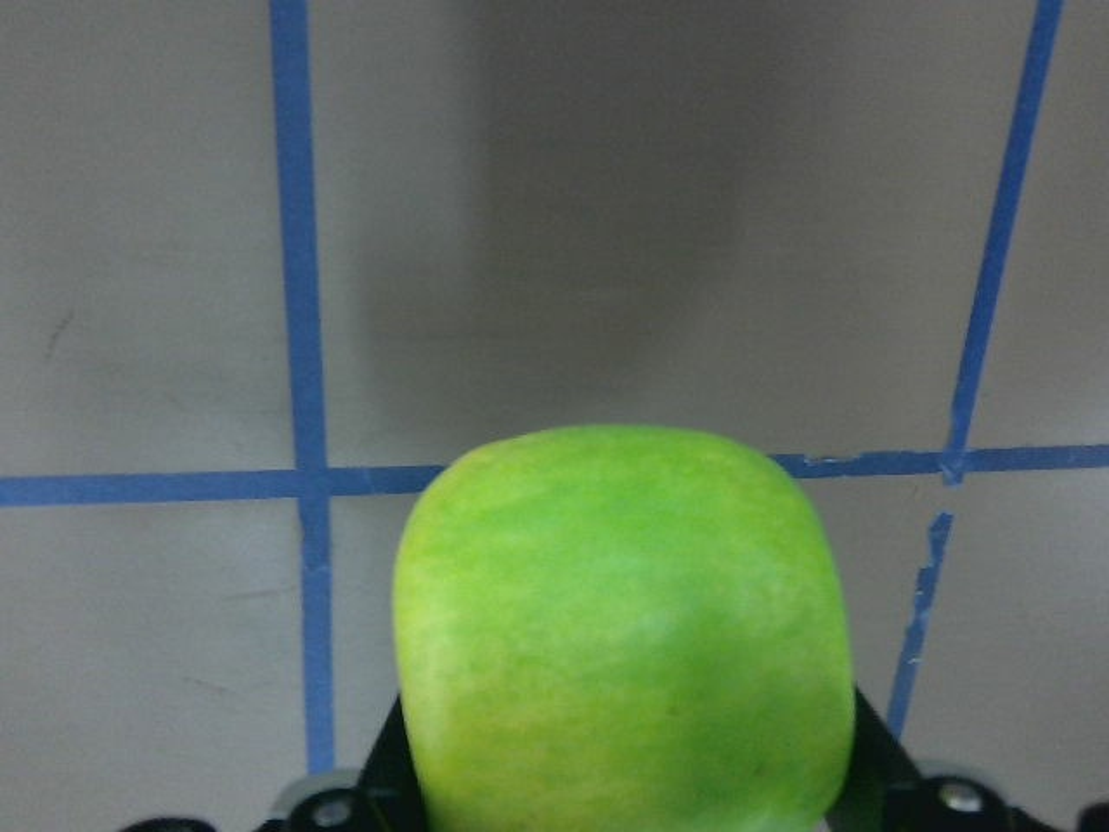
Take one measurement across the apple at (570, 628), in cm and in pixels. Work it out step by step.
Actual size ≈ 7.0 cm
Edges: (395, 628), (846, 628)
Apparent size = 846 - 395 = 451 px
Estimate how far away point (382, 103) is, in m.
0.233
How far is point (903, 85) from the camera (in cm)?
26.2
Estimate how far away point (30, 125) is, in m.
0.217
